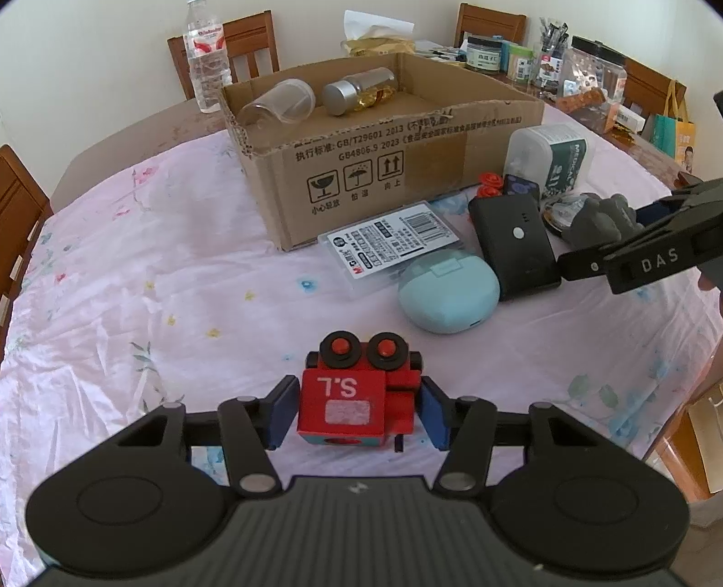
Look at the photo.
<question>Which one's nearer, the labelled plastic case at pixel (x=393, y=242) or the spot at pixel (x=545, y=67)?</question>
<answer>The labelled plastic case at pixel (x=393, y=242)</answer>
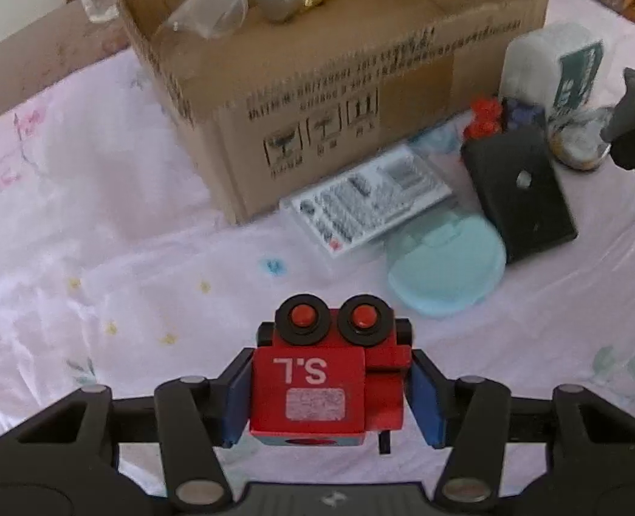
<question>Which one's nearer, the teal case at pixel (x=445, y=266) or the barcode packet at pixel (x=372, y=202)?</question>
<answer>The teal case</answer>
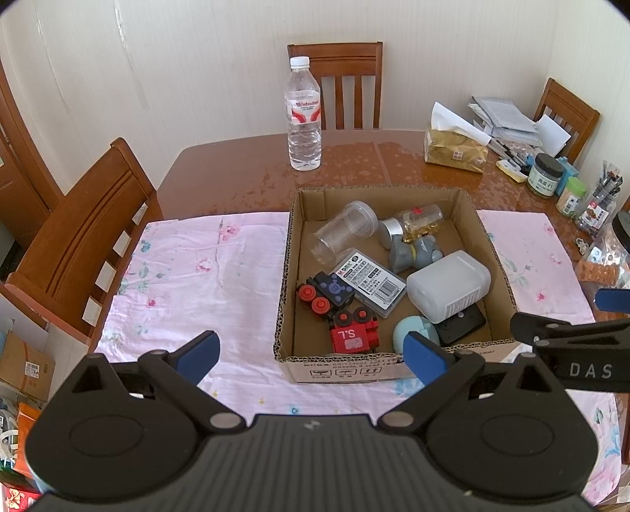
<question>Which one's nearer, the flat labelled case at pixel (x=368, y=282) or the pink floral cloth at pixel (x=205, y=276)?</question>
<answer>The flat labelled case</answer>
